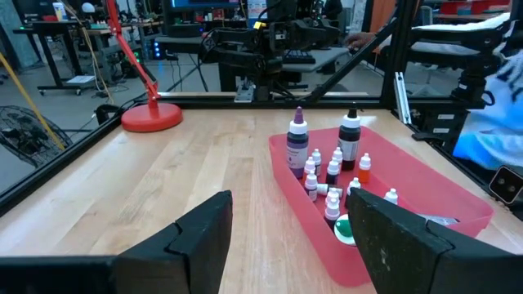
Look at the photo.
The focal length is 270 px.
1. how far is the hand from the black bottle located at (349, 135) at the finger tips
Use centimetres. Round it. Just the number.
36
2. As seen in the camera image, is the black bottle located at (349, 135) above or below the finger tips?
above
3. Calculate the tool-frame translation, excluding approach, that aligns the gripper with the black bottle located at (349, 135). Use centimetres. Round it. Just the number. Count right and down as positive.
13, 7
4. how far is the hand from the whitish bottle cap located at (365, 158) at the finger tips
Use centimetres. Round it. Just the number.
35
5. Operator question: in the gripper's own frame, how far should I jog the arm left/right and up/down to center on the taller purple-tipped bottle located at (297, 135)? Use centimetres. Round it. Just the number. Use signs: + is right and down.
4, 7
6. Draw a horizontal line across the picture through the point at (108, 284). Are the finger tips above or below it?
above
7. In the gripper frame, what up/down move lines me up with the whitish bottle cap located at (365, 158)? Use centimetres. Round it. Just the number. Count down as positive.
10
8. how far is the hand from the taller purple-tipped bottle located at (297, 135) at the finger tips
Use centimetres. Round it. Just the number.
31
